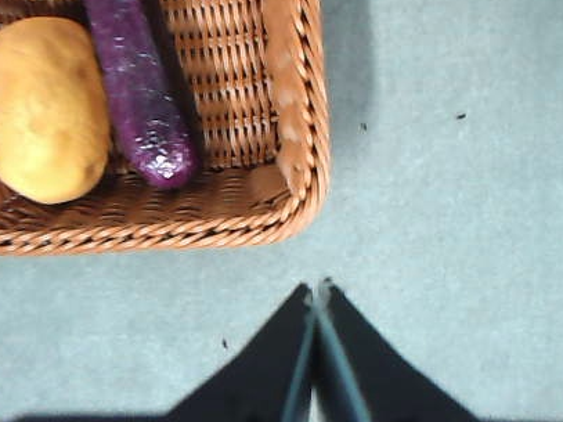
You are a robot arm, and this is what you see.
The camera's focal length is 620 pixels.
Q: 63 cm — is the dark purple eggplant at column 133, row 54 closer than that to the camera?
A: Yes
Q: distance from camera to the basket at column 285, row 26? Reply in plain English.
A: The camera is separated from the basket at column 285, row 26 by 29.1 cm.
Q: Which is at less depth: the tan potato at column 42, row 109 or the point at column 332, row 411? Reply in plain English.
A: Of the tan potato at column 42, row 109 and the point at column 332, row 411, the shallower in depth is the point at column 332, row 411.
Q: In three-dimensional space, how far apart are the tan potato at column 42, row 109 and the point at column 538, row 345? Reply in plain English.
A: The estimated distance from the point at column 538, row 345 to the tan potato at column 42, row 109 is 28.1 cm.
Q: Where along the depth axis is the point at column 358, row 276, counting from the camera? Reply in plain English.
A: The camera is separated from the point at column 358, row 276 by 35.2 cm.
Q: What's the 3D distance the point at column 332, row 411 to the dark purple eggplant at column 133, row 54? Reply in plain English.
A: The estimated distance from the dark purple eggplant at column 133, row 54 to the point at column 332, row 411 is 24.5 cm.
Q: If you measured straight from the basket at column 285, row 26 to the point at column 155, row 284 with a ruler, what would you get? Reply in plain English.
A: The estimated distance from the point at column 155, row 284 to the basket at column 285, row 26 is 17.1 cm.
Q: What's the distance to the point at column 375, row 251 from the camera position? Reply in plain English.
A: From the lens, the point at column 375, row 251 is about 34.8 cm away.
